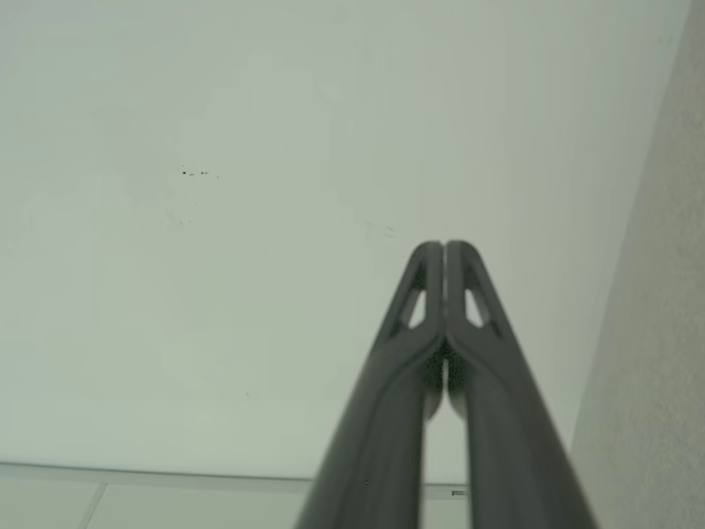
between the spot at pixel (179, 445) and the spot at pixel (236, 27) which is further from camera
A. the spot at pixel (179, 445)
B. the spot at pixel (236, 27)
A
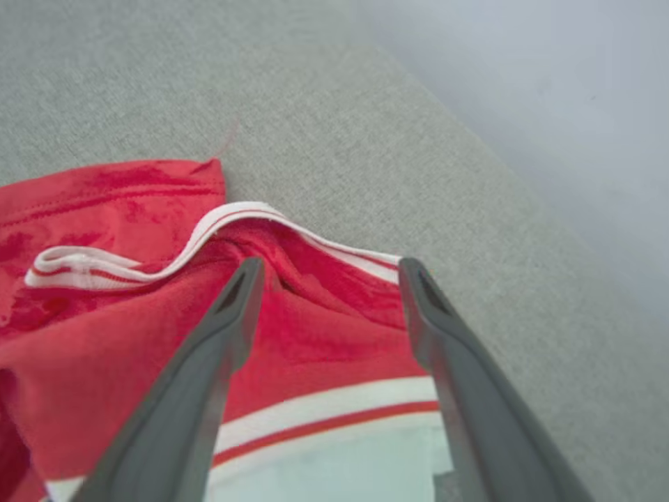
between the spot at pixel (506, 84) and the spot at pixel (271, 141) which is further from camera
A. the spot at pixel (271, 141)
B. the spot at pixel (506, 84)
B
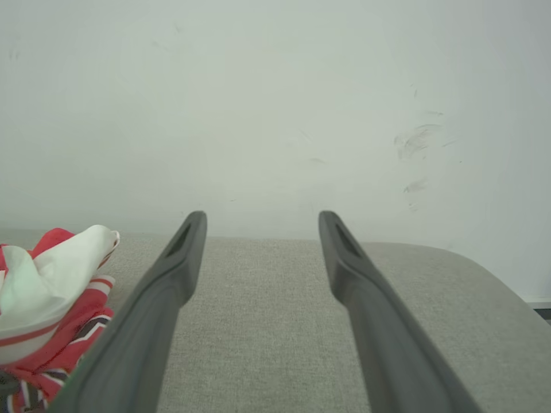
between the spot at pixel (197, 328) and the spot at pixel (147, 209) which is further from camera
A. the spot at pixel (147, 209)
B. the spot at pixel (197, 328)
A
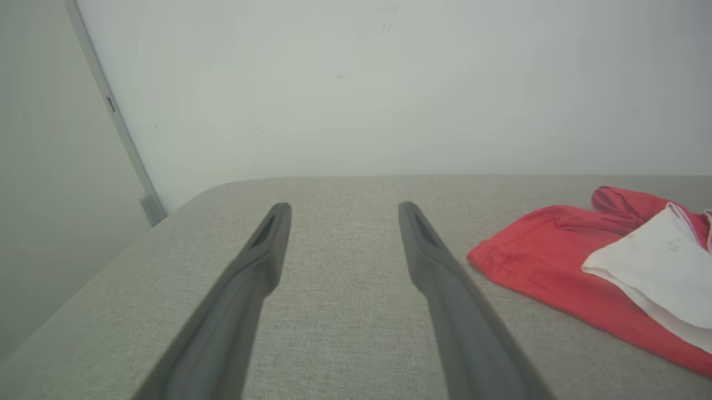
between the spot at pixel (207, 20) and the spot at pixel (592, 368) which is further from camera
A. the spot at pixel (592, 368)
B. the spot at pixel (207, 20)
B
